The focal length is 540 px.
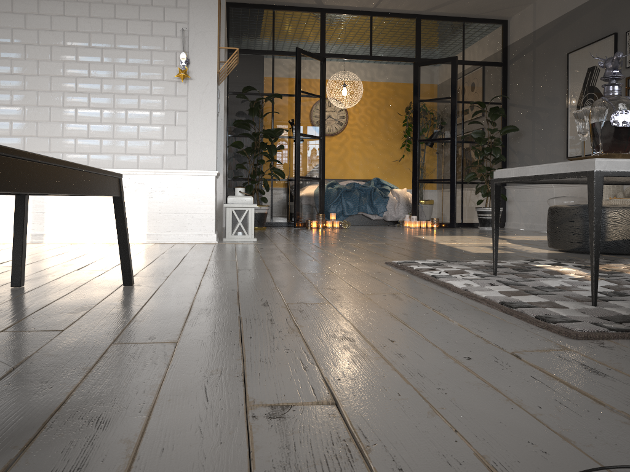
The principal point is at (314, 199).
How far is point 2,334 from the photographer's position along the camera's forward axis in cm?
141

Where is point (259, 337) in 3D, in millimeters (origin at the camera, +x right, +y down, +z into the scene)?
(-144, 361, 1412)

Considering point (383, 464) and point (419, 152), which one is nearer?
point (383, 464)

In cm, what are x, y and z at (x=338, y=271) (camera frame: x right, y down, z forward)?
(12, 37, 274)

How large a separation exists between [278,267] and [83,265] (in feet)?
3.39

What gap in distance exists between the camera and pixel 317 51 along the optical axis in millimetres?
7438

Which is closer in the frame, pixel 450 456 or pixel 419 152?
pixel 450 456

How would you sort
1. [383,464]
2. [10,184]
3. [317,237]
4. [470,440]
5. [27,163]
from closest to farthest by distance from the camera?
[383,464]
[470,440]
[10,184]
[27,163]
[317,237]

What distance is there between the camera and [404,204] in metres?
8.01

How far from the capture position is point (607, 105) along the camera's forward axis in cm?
191

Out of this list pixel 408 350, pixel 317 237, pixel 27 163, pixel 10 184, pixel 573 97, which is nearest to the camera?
pixel 10 184

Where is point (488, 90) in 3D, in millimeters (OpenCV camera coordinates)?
(2486, -1554, 7812)

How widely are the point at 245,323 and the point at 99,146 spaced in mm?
3228

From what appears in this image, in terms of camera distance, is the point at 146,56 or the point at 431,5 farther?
the point at 431,5

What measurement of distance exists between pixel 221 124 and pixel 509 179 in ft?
10.7

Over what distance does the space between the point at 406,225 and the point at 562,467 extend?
678 centimetres

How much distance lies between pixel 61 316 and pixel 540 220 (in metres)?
6.45

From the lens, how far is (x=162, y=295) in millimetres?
2009

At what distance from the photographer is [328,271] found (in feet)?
9.07

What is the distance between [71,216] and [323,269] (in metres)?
2.48

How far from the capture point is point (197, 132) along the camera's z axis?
4.44 metres

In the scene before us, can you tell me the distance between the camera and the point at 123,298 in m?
1.93

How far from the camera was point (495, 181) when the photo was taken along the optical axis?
2473 millimetres
